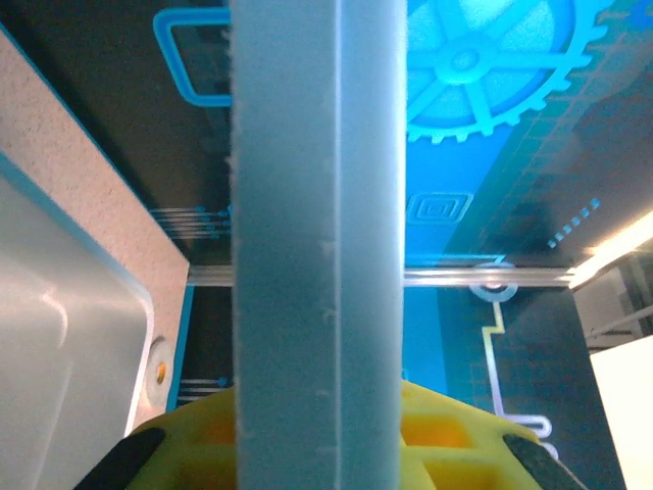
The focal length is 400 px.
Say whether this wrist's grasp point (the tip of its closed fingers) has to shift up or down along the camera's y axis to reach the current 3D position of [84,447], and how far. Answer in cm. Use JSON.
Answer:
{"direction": "down", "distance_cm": 11.9}

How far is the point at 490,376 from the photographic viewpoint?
2.921ft

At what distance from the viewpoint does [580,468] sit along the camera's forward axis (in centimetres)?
81.8

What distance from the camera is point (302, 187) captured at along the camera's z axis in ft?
0.18

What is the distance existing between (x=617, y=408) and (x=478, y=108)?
3.914 ft

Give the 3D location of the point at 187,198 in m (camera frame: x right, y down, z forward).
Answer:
(-0.251, -0.083, 0.715)

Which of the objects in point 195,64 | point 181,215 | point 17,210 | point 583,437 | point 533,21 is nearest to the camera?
point 17,210

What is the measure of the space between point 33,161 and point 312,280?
51.2 cm

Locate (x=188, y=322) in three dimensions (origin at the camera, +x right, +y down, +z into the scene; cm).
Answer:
(-33.3, 18.7, 95.4)

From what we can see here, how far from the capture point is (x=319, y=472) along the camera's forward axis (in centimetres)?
5.4

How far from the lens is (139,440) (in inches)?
2.37

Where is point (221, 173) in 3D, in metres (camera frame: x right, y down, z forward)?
(-0.171, -0.117, 0.650)

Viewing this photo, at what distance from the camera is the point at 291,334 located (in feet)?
0.17

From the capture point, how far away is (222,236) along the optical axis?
0.85 meters

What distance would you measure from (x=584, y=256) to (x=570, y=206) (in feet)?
0.86

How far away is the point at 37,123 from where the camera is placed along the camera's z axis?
0.44 m

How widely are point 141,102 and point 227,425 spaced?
21.36 inches

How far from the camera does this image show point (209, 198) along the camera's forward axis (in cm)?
71.9

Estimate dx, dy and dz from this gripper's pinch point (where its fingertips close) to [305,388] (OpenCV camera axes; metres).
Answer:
(-0.004, -0.015, -0.039)

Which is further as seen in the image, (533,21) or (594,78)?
(594,78)

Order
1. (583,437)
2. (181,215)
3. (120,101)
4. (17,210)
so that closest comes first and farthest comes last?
1. (17,210)
2. (120,101)
3. (181,215)
4. (583,437)

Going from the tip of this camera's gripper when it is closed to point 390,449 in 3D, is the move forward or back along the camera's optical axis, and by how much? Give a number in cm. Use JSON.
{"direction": "back", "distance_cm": 3.8}

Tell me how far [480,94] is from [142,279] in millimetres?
612

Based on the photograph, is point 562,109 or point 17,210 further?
point 562,109

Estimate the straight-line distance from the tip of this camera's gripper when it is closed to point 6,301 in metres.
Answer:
0.33

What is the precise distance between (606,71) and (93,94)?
2.082ft
